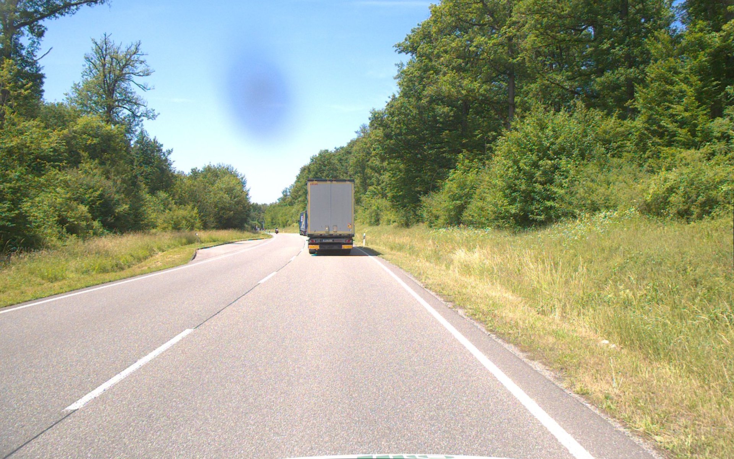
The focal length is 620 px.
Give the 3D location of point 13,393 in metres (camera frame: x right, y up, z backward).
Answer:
(-3.26, -1.45, -5.60)

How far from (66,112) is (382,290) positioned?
6870 centimetres

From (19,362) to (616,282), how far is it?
1132 cm

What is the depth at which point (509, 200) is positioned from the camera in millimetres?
29054

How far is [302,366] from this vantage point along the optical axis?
680 cm

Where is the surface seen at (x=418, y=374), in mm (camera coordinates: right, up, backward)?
(473, -1475, -6441)

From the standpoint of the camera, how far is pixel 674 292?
10.1 metres

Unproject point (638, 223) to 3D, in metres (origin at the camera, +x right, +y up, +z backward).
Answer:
(7.79, 0.06, -18.12)

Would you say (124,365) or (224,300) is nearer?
(124,365)

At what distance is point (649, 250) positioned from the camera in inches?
573

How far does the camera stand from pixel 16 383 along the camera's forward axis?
6025mm

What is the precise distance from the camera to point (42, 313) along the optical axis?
432 inches

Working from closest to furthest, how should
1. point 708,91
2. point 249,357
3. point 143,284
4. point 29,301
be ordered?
1. point 249,357
2. point 29,301
3. point 143,284
4. point 708,91

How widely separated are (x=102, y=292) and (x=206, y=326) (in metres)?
6.19

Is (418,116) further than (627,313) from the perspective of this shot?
Yes

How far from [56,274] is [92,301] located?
9.60 metres

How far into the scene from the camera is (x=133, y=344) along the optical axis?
26.6 ft

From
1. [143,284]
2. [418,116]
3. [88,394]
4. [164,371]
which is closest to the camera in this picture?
[88,394]

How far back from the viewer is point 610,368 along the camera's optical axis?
677 centimetres

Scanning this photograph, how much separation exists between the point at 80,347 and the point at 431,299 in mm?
7282

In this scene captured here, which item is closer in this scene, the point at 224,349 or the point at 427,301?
the point at 224,349

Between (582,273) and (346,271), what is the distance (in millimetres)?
8333

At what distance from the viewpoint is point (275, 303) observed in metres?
12.3
